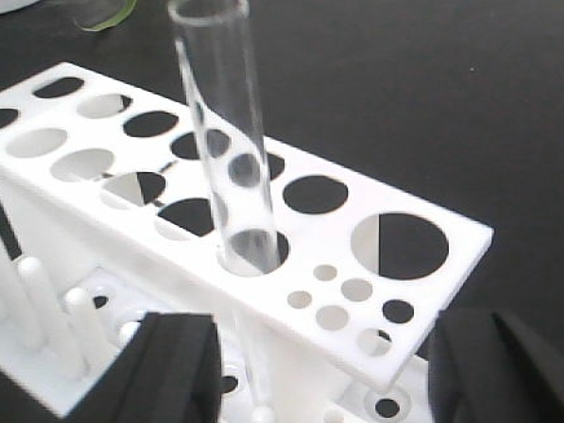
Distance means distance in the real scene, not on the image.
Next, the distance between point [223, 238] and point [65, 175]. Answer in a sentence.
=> The real-world distance between point [223, 238] and point [65, 175] is approximately 9.4 centimeters.
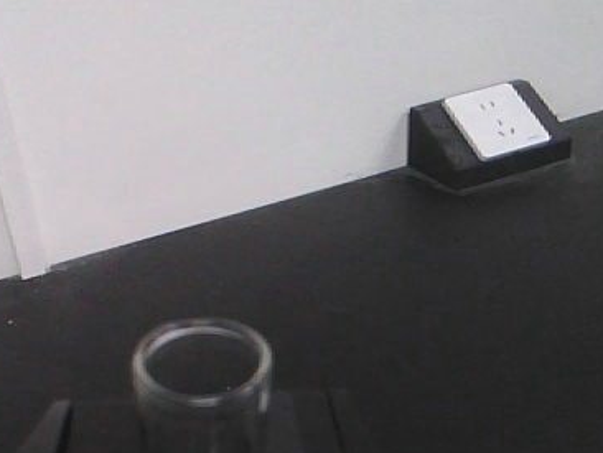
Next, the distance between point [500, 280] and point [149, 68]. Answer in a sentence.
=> The real-world distance between point [500, 280] and point [149, 68] is approximately 36.9 centimeters.
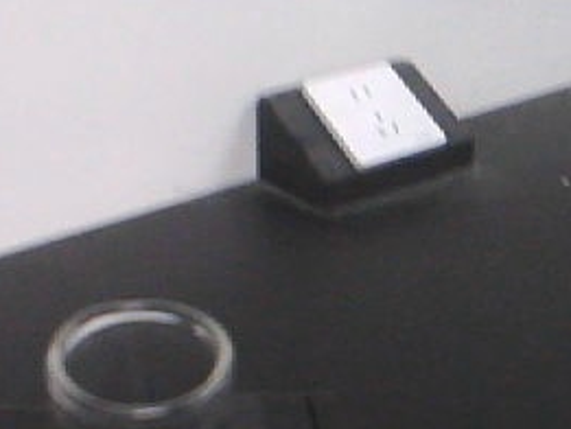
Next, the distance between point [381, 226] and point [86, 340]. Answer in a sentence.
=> The real-world distance between point [381, 226] and point [86, 340] is approximately 69.1 centimeters.
